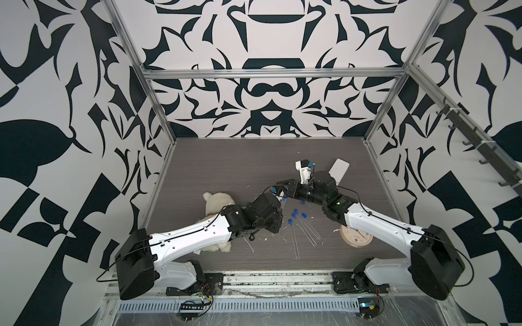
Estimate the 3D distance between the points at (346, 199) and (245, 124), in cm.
74.1
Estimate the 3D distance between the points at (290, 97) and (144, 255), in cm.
90.3
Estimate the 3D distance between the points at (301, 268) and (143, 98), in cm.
104.4
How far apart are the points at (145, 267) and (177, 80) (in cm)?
84.7
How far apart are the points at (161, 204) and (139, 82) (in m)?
0.58
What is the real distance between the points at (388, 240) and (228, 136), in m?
0.98
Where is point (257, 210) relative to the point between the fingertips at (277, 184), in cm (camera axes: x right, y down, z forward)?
-7.4, 4.3, -22.6
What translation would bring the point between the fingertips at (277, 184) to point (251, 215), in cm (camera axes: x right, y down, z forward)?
-9.0, 5.9, -21.9
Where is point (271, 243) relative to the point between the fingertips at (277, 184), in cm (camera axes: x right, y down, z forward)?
-2.1, 24.9, 5.5
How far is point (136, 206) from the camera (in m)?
0.93
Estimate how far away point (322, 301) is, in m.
0.73
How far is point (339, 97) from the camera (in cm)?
106.6
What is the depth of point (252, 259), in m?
0.82
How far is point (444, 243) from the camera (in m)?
0.44
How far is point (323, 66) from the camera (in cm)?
94.5
